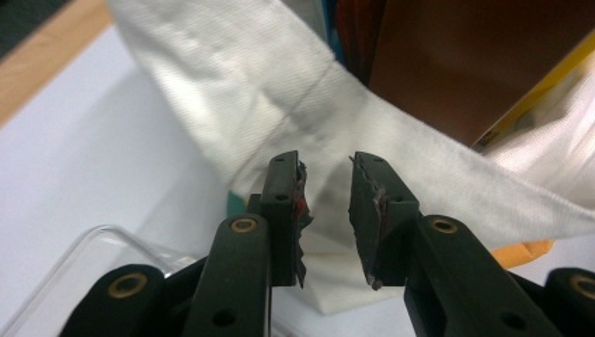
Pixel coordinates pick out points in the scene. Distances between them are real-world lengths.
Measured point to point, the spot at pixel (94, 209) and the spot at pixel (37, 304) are 0.062 m apart.
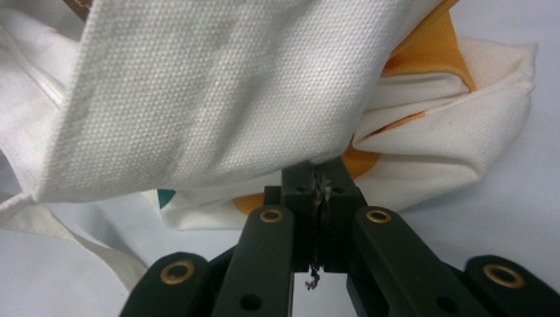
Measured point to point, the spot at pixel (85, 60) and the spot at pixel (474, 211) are 0.166 m apart.
